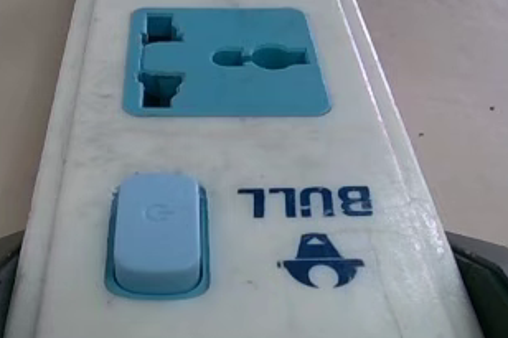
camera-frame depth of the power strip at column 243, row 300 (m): 0.08
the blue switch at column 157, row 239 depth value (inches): 3
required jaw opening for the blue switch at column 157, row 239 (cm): 1
